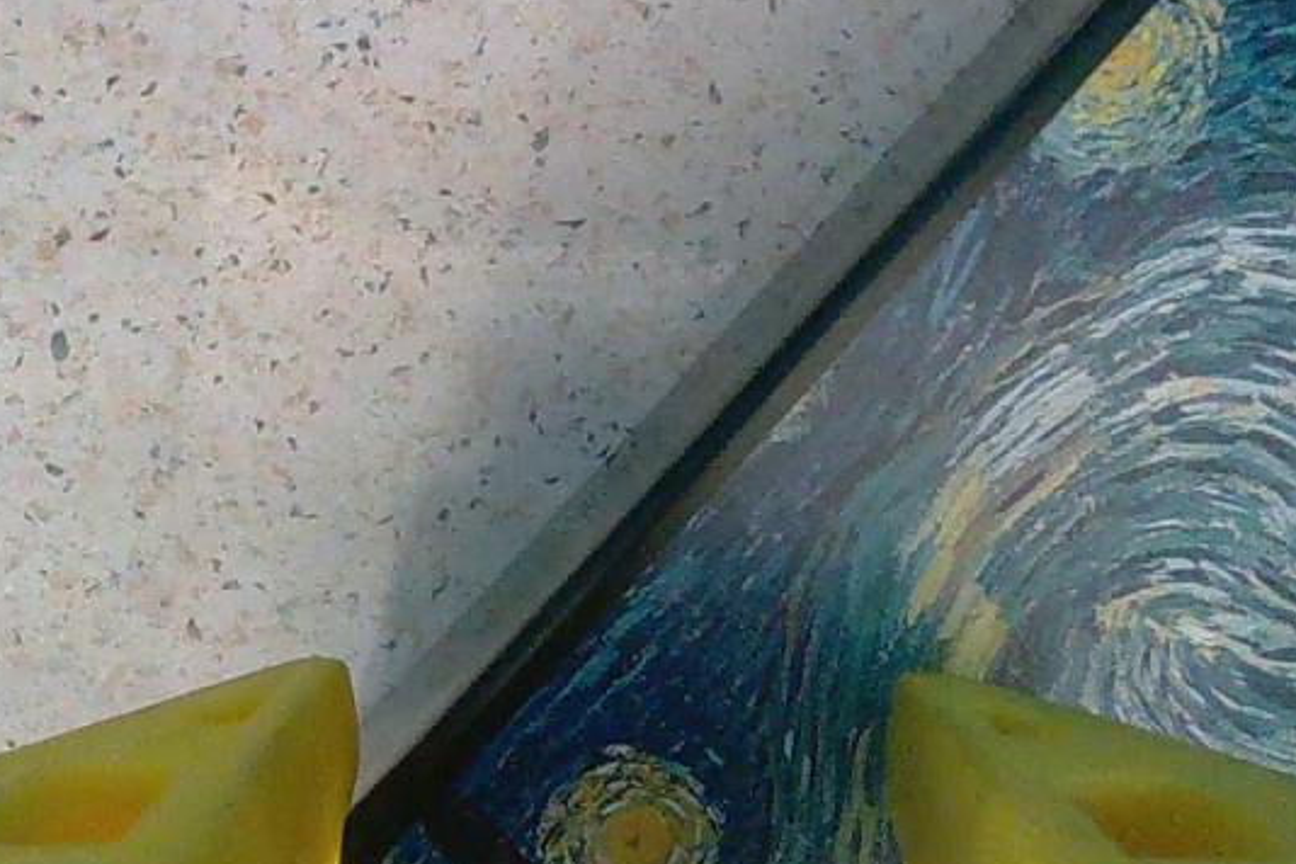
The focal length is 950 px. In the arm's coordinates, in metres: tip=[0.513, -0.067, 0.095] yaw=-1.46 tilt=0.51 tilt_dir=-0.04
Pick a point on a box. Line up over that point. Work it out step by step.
Box: at (1093, 425)
Going straight down, the gripper lands at: (619, 722)
Error right in the image ≈ 0.046 m
Error up in the image ≈ 0.029 m
Image right, in the arm's axes = (cos(yaw), sin(yaw)) = (cos(-1.46), sin(-1.46)) = (0.111, -0.994)
Image up, in the arm's axes = (-sin(yaw), cos(yaw)) = (0.994, 0.111)
Move = error right · image right + error up · image up = 0.046 · (0.111, -0.994) + 0.029 · (0.994, 0.111) = (0.034, -0.043) m
Goal = tip + move = (0.513, -0.067) + (0.034, -0.043) = (0.547, -0.110) m
Distance to move = √(0.034² + (-0.043)²) = 0.055 m
Lined up before the move (within 0.02 m)? 0.055 ≥ 0.02, so no
